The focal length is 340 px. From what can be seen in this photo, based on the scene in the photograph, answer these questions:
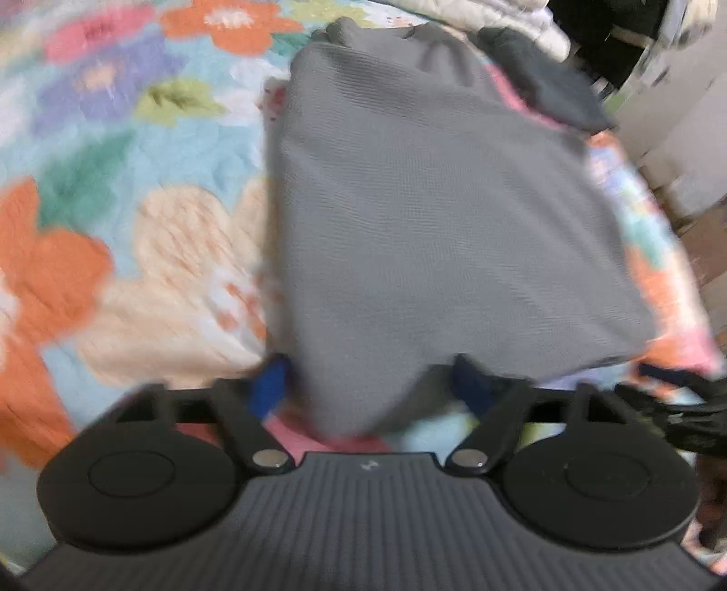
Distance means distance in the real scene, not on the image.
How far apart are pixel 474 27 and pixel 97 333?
0.653 m

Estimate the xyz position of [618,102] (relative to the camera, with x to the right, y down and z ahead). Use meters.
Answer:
(1.715, -1.221, 1.587)

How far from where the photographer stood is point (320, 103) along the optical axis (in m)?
0.213

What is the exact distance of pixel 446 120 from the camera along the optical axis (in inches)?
10.40

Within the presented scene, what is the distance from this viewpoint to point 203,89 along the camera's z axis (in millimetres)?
208

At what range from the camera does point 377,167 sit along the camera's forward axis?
0.215m

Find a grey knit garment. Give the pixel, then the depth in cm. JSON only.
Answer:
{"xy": [435, 204], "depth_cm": 21.7}

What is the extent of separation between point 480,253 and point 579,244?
0.131m

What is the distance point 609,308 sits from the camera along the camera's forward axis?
23.0cm

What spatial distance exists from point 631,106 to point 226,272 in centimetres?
293.2

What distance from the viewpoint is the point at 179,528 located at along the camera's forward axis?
37 millimetres

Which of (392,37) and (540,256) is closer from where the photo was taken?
(540,256)

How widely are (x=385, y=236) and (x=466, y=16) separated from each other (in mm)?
527

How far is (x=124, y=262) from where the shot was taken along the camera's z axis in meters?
0.143

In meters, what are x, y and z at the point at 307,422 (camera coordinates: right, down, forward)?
(-0.026, 0.062, 0.138)

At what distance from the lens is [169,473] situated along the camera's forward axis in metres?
0.049

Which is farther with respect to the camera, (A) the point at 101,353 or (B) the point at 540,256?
(B) the point at 540,256

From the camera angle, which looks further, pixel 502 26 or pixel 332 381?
pixel 502 26

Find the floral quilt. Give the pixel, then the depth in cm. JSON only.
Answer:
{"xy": [136, 254], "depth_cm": 14.8}
